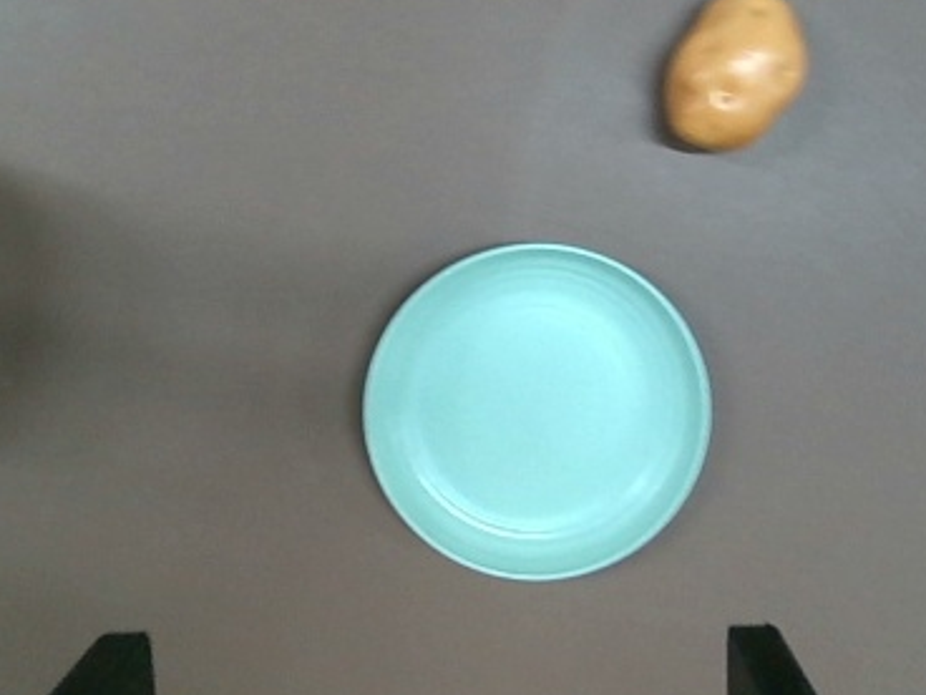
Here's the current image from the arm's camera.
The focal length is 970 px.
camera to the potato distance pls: about 51.0 centimeters
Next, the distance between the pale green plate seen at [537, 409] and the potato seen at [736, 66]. about 22.4 centimeters
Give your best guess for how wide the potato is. about 6.9 centimeters
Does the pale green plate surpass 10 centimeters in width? yes
